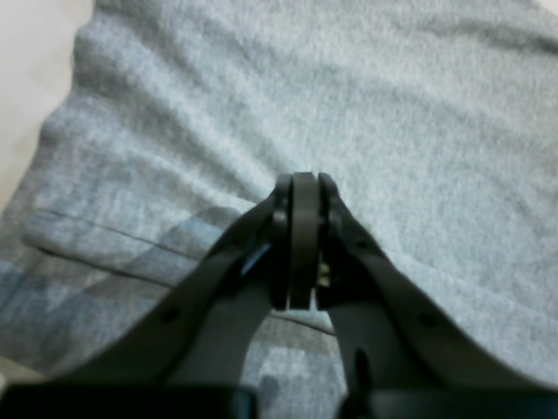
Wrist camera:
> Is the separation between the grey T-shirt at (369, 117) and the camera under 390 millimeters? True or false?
True.
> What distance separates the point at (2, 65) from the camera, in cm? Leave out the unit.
17.3
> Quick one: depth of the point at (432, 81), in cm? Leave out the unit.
21.9
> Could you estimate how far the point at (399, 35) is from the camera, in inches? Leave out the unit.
8.6
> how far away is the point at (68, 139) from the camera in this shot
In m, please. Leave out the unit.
0.173
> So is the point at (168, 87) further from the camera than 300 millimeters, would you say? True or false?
False.
